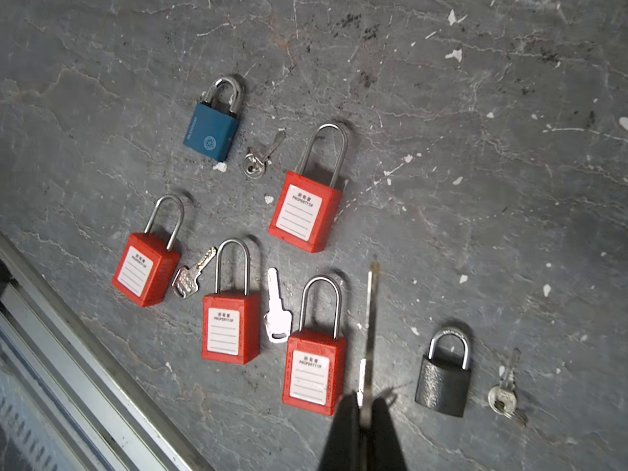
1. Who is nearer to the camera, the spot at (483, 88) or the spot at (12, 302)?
The spot at (483, 88).
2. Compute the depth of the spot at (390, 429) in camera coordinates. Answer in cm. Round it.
8 cm from the camera.
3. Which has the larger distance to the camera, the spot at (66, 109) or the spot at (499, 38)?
The farther one is the spot at (66, 109).
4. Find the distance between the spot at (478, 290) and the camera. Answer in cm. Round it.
About 22 cm.
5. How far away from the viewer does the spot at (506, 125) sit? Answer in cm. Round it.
Close to 21 cm.
